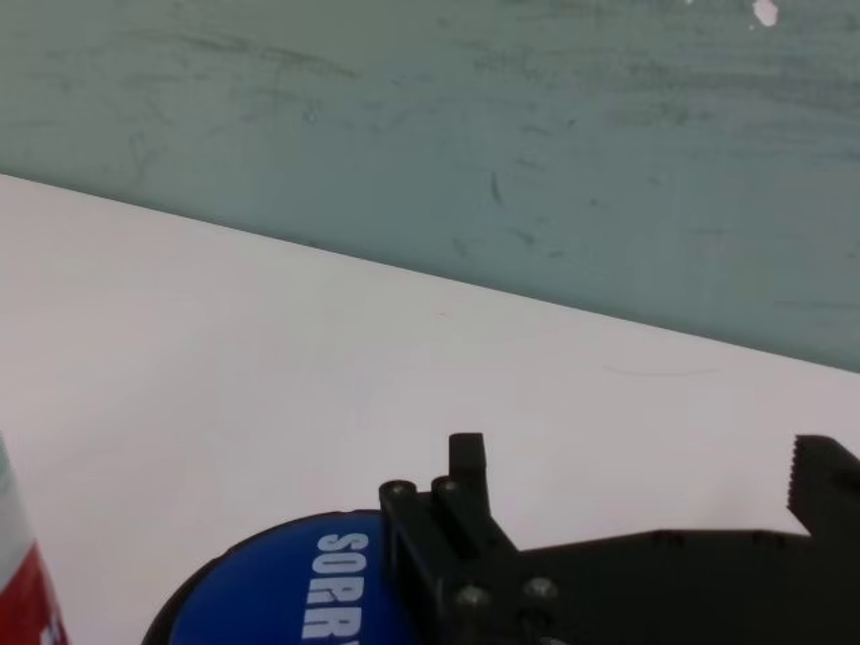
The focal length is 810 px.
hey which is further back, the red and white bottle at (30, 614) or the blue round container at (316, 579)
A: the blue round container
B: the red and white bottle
A
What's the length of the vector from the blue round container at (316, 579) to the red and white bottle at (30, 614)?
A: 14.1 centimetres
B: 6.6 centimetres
B
